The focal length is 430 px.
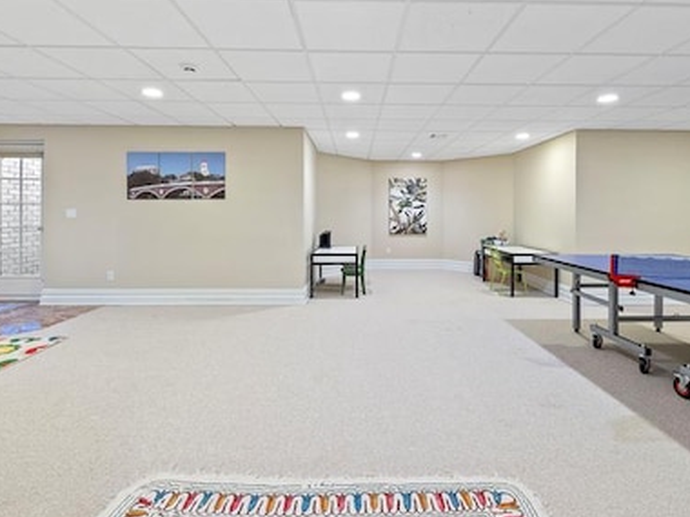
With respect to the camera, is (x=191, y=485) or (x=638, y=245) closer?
(x=191, y=485)

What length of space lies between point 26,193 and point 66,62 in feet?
13.5

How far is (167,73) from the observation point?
12.5 feet

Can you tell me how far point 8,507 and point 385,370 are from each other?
7.96 feet

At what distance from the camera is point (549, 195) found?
716cm

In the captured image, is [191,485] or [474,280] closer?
[191,485]

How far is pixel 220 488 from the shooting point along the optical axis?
2.22 m

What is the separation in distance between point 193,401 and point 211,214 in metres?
3.74

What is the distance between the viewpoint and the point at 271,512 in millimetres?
2038

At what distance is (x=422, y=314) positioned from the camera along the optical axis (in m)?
5.71

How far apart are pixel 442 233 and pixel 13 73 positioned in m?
8.12

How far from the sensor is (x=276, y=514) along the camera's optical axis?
2.02 metres

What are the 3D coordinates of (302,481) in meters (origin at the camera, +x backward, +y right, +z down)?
(-2.25, -0.19, 1.07)

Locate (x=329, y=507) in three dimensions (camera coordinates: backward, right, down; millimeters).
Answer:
(-2063, -56, 1089)

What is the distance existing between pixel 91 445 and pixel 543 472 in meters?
2.47

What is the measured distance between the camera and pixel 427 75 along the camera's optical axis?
12.0 ft

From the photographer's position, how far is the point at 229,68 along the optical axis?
11.8 ft

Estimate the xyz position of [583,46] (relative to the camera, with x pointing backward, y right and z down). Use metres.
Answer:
(-2.93, 1.78, -1.59)

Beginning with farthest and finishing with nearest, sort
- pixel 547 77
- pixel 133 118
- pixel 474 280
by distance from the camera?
pixel 474 280 > pixel 133 118 > pixel 547 77

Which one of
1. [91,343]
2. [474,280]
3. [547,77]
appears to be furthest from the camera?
[474,280]

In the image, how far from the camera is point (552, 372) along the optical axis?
3590 millimetres

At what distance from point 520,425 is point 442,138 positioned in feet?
16.9

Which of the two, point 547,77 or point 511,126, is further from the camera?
point 511,126
